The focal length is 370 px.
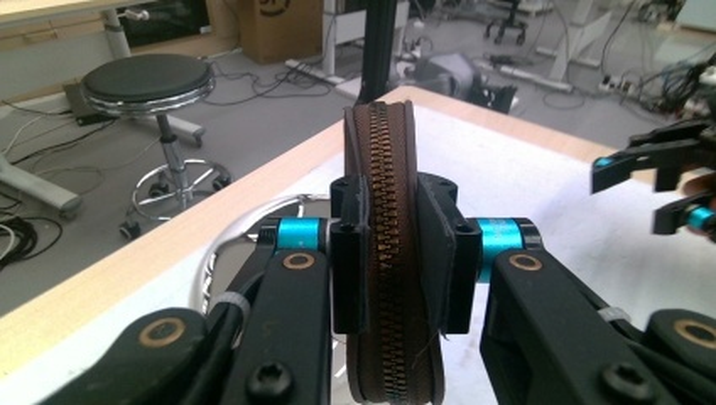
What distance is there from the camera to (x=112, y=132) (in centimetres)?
168.0

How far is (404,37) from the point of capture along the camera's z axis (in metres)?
3.037

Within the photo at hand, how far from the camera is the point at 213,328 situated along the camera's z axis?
60mm

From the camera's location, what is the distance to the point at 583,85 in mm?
2635

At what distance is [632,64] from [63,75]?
370.8cm

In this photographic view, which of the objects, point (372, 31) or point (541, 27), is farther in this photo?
point (541, 27)

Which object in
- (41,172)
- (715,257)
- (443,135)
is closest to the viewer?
(715,257)

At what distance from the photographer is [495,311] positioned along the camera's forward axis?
0.245 feet

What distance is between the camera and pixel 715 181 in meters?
0.295

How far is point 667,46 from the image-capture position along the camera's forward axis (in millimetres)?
2913

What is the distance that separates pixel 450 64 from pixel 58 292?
6.393ft

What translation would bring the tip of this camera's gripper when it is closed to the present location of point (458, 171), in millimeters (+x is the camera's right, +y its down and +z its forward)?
(121, -46, 362)

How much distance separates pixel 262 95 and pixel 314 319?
7.135ft

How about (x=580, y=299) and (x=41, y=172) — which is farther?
(x=41, y=172)

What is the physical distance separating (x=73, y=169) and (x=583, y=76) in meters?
3.264

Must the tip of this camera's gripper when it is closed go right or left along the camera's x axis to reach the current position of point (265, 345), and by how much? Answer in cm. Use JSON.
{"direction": "left", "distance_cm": 2.4}

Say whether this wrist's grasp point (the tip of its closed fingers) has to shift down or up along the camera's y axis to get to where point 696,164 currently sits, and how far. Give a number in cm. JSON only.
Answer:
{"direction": "up", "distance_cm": 3.8}

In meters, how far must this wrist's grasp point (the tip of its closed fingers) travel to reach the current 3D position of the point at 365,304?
0.033

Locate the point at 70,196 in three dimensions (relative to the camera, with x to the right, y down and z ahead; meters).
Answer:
(-0.966, -0.016, 1.221)

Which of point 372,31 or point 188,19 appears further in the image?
point 188,19

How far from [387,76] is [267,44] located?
51.04 inches

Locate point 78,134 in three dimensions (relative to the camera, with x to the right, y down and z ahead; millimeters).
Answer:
(-1265, -307, 1649)

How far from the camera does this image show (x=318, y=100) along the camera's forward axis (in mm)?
2066

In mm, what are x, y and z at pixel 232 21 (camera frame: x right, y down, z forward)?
(-835, -1213, 2441)

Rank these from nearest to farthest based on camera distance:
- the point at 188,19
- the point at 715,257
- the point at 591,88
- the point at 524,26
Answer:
1. the point at 715,257
2. the point at 188,19
3. the point at 591,88
4. the point at 524,26

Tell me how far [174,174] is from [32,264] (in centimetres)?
47.1

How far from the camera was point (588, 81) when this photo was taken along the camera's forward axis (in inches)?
106.43
